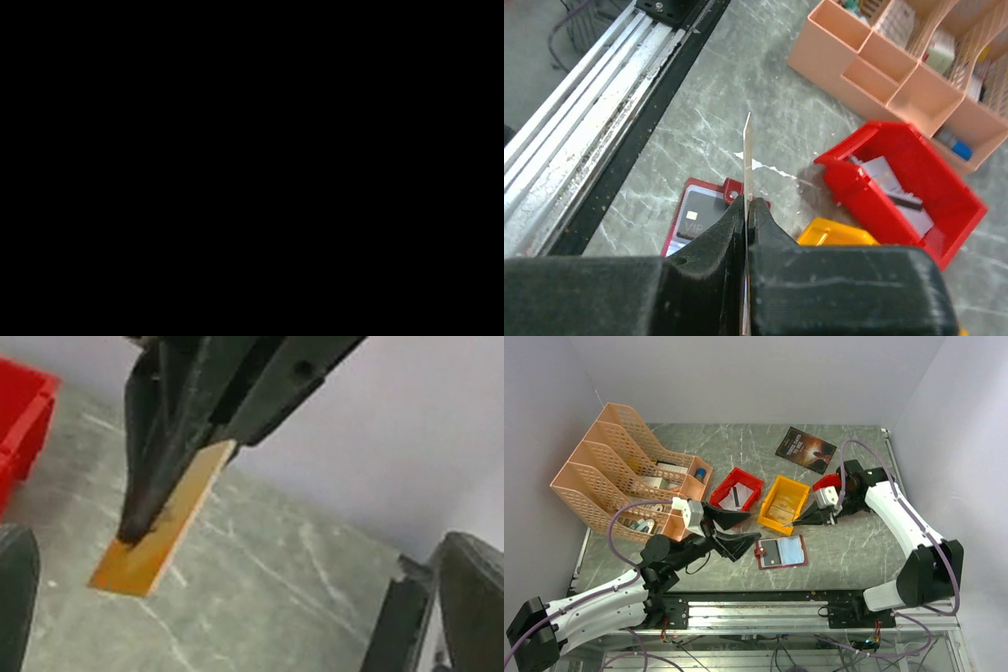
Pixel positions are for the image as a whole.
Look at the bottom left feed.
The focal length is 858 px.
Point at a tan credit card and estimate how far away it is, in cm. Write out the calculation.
Position in the image: (134, 566)
Edges: (115, 593), (198, 452)
Size in pixels = sqrt((198 - 115)^2 + (593 - 452)^2) = 164 px
Actual size ≈ 5.7 cm
Depth = focal length * actual size / size in pixels = 858 * 5.7 / 164 = 29.8 cm
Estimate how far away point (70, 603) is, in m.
0.560
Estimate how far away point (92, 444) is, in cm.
73.9
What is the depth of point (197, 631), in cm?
58.1
